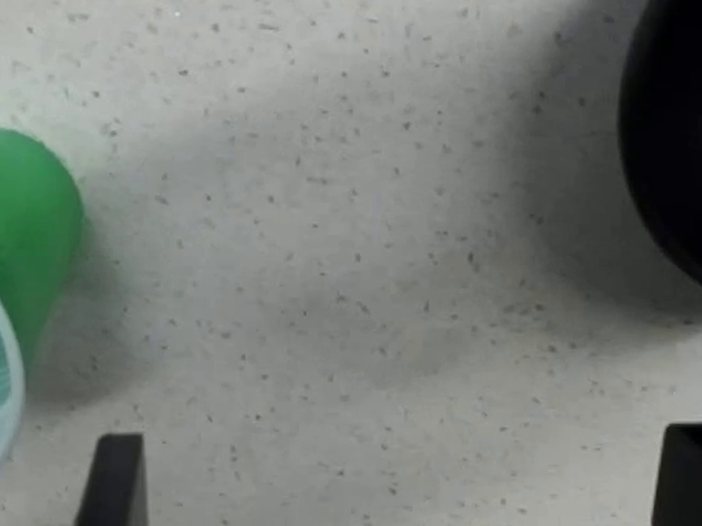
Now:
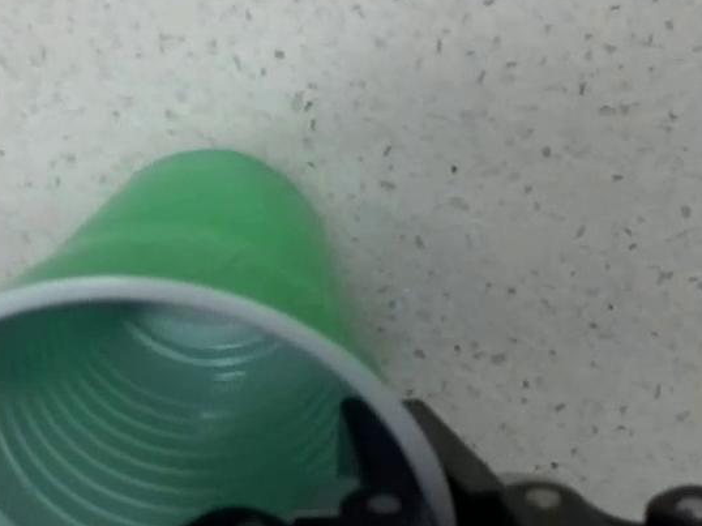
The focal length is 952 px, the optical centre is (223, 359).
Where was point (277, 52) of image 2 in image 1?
[95, 92]
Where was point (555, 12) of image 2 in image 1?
[284, 106]
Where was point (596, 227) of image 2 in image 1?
[299, 256]
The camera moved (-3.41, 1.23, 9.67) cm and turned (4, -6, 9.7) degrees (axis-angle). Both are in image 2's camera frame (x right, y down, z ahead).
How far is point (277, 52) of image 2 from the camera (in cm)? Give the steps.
In image 1: (95, 92)
Lens distortion: small
Corrected for the turn = (95, 92) rotated by (-4, 6, -9.7) degrees = (160, 181)
Shift in y = 181 - 52 = 129 px
Pixels from centre = 181 - 359 = -178 px
Depth = (focal length × move down - pixels from centre × move ahead) / shift = (952 × 1.23 - (-178) × 9.67) / 129 = (1170.96 - (-1721.26)) / 129 = 2892.22 / 129 = 22.4 cm
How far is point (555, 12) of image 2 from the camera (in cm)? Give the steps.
In image 1: (284, 106)
Lens distortion: small
Corrected for the turn = (284, 106) rotated by (-4, 6, -9.7) degrees = (345, 159)
Shift in x = 345 - 555 = -210 px
Pixels from centre = 345 - 223 = 122 px
Depth = (focal length × move right - pixels from centre × move ahead) / shift = (952 × (-3.41) - 122 × 9.67) / (-210) = (-3246.32 - 1179.74) / (-210) = -4426.06 / (-210) = 21.1 cm
